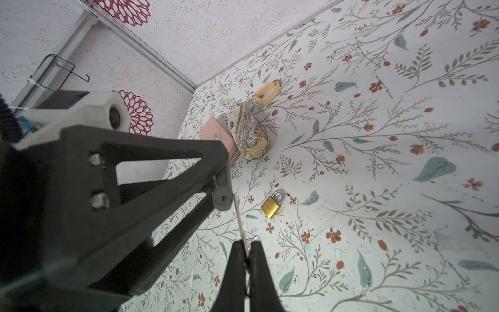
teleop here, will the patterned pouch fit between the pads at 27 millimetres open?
No.

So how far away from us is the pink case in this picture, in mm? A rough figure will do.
440 millimetres.

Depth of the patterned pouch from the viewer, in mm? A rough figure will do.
339 millimetres.

